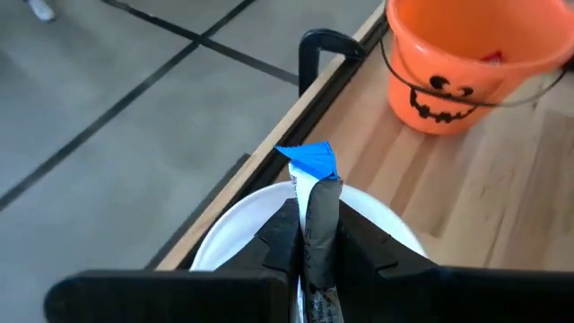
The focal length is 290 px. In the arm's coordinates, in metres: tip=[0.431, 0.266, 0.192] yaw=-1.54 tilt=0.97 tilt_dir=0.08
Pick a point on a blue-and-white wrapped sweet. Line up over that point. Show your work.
Blue-and-white wrapped sweet: at (316, 192)
Where the gripper would land: (315, 214)
Error right in the picture: about 0.000 m
Error up in the picture: about -0.008 m (measured parallel to the ground, though from here the point appears above the landing spot)
Picture right, in the arm's axes = (cos(yaw), sin(yaw)) = (cos(-1.54), sin(-1.54)) = (0.031, -1.000)
Picture up, in the arm's axes = (-sin(yaw), cos(yaw)) = (1.000, 0.031)
Move = error right * picture right + error up * picture up = 0.000 * (0.031, -1.000) + (-0.008) * (1.000, 0.031) = (-0.008, 0.000) m
Goal = tip + move = (0.431, 0.266) + (-0.008, 0.000) = (0.423, 0.266) m
Length of the move = sqrt((-0.008)^2 + 0.000^2) = 0.008 m
Lined up already (within 0.02 m)? 0.008 < 0.02, so yes
